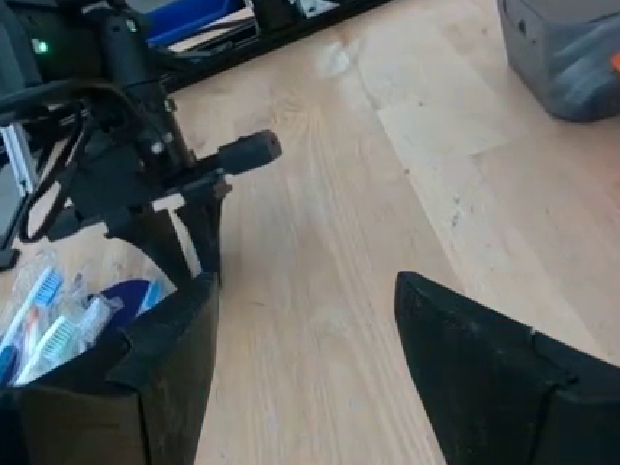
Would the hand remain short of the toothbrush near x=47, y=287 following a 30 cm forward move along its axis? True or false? false
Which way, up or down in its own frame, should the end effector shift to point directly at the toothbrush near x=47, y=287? down
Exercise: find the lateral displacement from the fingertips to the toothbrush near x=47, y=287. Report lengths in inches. left: 6.8 in
